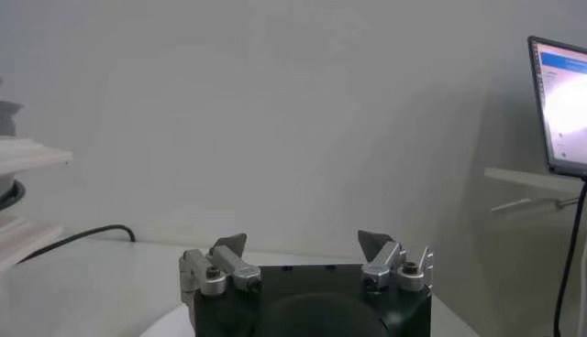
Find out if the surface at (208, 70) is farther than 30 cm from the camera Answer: yes
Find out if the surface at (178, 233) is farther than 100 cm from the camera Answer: no
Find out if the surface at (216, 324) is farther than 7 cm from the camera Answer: yes
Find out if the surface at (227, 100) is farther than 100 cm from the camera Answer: no
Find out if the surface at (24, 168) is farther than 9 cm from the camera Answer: yes
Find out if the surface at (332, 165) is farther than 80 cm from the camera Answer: no
